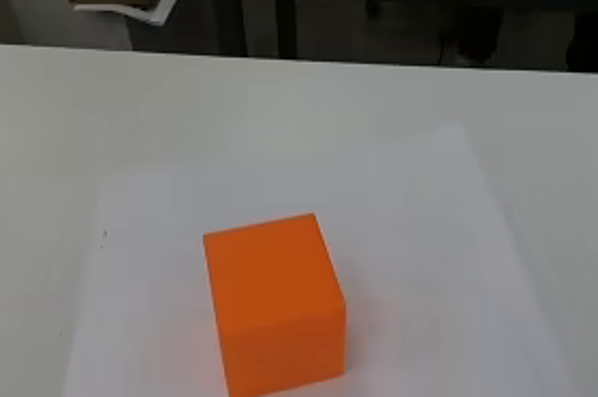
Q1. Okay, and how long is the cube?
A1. Approx. 11.8 cm

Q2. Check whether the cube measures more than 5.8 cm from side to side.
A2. Yep

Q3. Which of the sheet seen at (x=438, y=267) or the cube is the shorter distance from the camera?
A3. The cube

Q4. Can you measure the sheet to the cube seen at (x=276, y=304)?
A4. Approx. 17.4 cm

